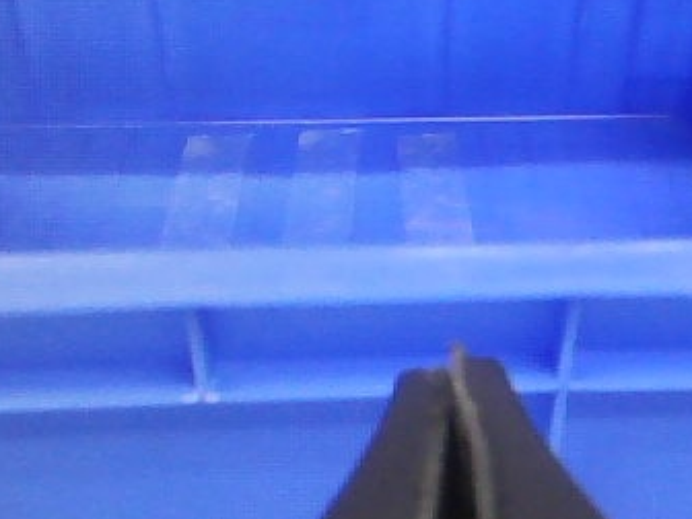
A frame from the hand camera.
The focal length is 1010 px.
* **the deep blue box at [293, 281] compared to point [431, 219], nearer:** The deep blue box at [293, 281]
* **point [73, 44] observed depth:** 19.3in
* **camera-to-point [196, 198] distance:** 18.7in
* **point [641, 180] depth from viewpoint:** 18.7in
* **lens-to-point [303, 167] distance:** 19.3in
